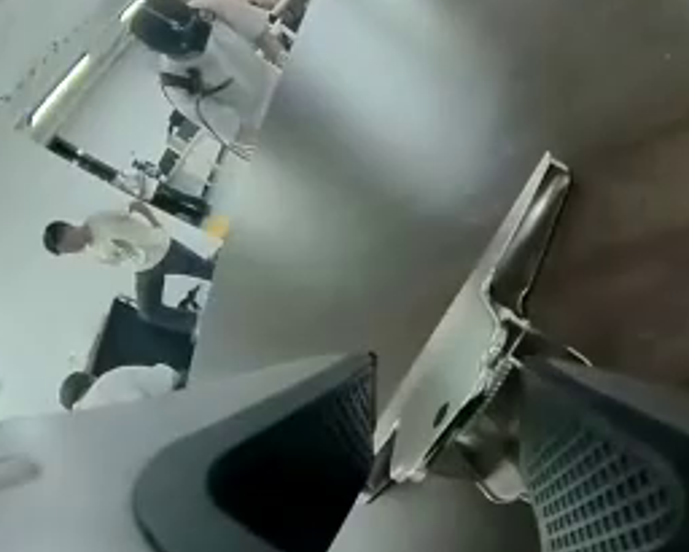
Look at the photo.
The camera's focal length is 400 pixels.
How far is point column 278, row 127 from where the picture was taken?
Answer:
roughly 0.548 m
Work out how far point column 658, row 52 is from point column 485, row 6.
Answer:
roughly 0.163 m
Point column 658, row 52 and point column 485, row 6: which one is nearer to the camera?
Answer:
point column 658, row 52
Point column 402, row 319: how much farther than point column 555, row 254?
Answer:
roughly 0.065 m
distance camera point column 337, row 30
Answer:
roughly 0.530 m
